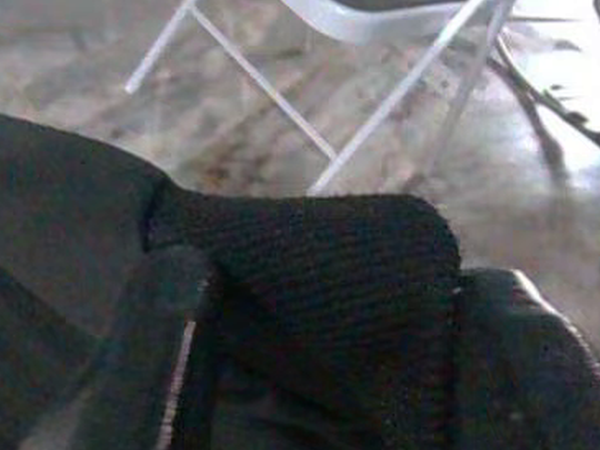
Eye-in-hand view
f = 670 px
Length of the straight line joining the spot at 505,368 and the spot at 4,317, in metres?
0.111 metres
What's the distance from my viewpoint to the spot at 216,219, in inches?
3.8 inches
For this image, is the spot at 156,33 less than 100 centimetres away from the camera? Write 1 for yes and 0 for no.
0
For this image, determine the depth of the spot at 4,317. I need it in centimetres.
14.0 centimetres
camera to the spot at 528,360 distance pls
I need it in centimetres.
6.8 centimetres
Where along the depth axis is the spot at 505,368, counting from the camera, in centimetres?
6.9 centimetres
